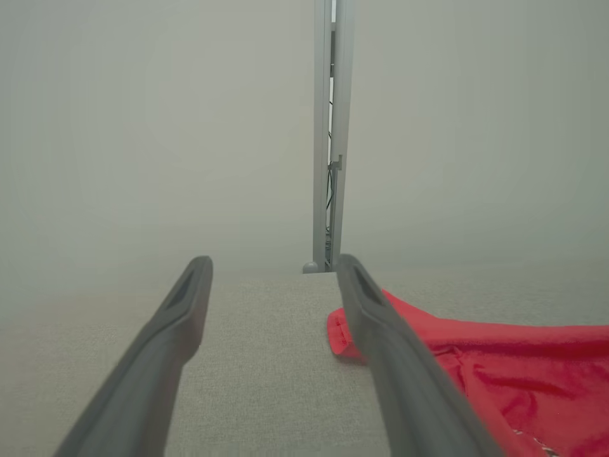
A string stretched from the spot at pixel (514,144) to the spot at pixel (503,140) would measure 1.1 in.
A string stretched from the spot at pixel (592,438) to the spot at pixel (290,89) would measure 25.0 in.
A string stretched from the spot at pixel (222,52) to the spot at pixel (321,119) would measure 9.3 in.
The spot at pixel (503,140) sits 28.4 in from the camera.
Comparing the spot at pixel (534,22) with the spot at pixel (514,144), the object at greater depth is the spot at pixel (514,144).
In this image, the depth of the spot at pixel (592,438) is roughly 8.6 in.
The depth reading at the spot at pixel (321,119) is 26.1 in.
